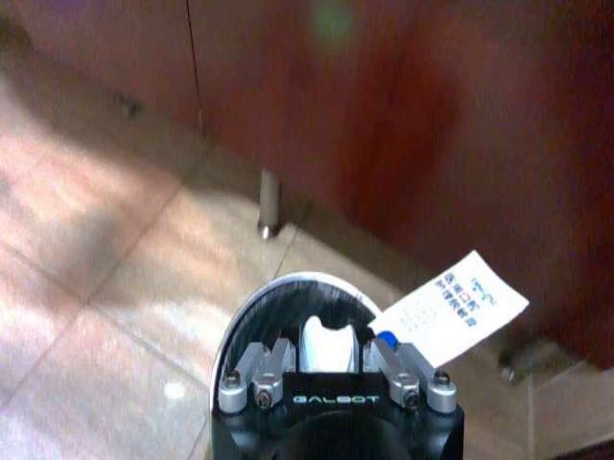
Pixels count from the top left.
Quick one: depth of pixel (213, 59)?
492 mm.
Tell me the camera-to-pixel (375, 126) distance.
441 mm.
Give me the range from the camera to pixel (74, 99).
858 mm.
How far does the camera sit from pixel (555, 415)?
589 mm.
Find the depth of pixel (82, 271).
645 mm.
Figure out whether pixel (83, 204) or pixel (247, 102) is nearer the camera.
Pixel (247, 102).
